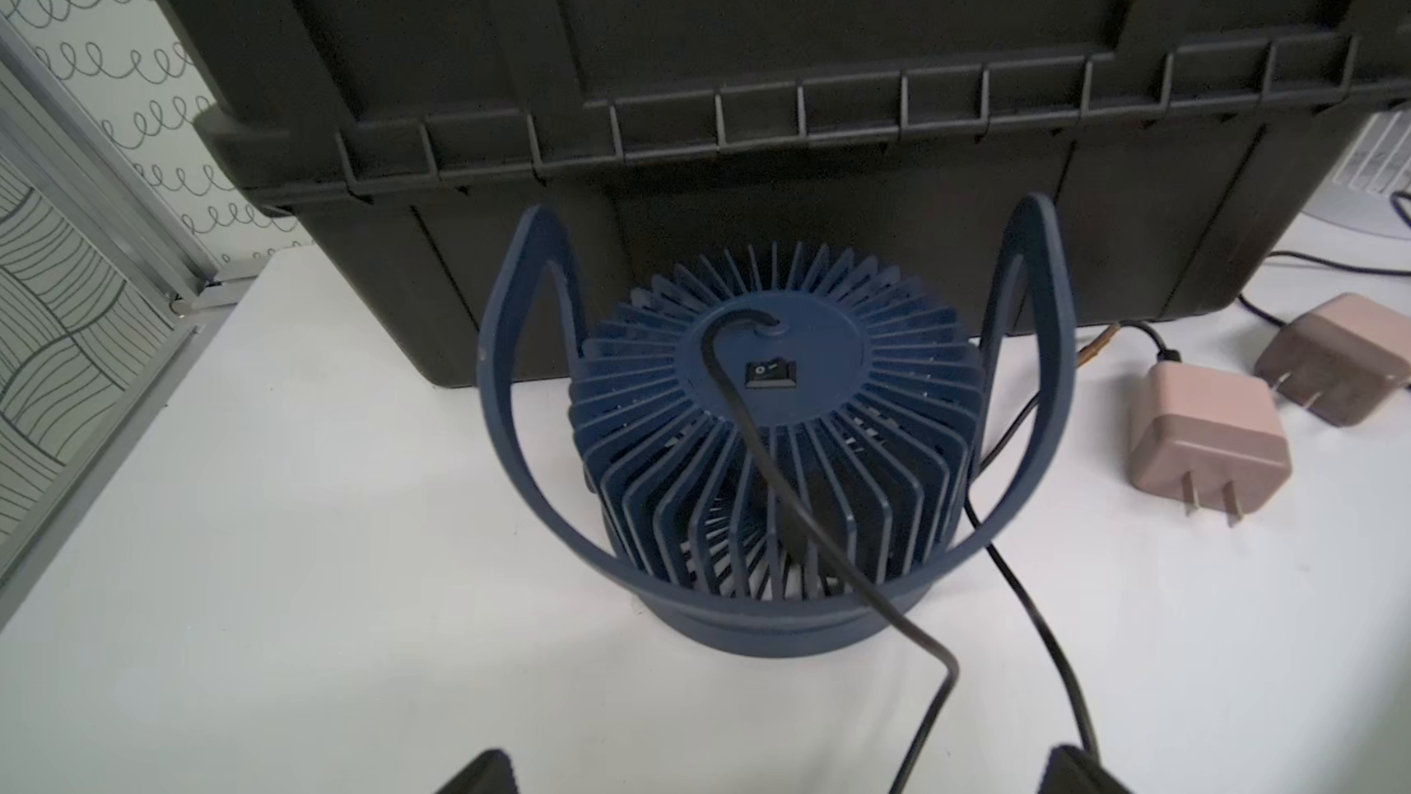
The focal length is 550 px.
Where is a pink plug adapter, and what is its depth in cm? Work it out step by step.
Pixel: (1210, 450)
Endpoints: (1198, 505), (1225, 371)
Apparent span = √((1225 − 1198)² + (505 − 371)²) = 137 px
Physical span ≈ 4.6 cm
Distance = focal length × physical span / apparent span = 550 × 4.6 / 137 = 18.5 cm
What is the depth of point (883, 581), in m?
0.14
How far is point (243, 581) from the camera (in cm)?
19.9
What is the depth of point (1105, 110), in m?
0.17
